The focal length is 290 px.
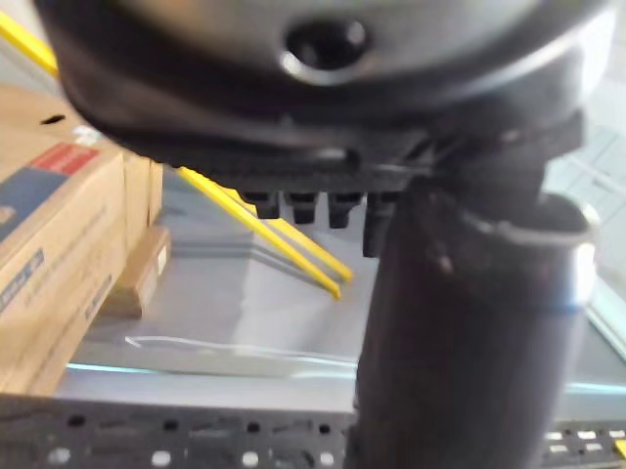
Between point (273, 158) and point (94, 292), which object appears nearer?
point (273, 158)

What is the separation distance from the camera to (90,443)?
0.631 ft

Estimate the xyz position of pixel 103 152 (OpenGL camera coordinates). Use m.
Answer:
(-0.496, 0.217, -0.646)

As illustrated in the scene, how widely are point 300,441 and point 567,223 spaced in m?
0.248

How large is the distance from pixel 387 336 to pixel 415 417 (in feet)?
0.058

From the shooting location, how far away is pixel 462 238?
0.046m

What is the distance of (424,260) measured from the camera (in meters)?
0.050

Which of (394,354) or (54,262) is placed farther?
(54,262)

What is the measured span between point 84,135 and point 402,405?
91.1cm

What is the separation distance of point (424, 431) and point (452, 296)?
33mm

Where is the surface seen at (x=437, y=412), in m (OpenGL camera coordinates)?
(0.021, -0.031, -0.057)

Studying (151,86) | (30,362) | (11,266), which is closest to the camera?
(151,86)

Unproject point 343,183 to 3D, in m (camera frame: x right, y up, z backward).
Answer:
(0.003, 0.013, -0.056)

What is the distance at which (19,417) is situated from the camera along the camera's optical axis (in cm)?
18.7

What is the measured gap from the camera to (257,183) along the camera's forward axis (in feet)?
0.198

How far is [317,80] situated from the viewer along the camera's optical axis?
0.041 metres

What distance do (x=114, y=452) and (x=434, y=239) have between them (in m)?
0.254

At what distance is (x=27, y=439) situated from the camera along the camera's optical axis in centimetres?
18.1

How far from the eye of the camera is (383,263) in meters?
0.059

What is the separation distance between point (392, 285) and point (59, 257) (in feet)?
2.233

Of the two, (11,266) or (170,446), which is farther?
(11,266)

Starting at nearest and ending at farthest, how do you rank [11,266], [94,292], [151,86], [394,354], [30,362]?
[151,86]
[394,354]
[11,266]
[30,362]
[94,292]

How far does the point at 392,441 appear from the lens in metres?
0.068
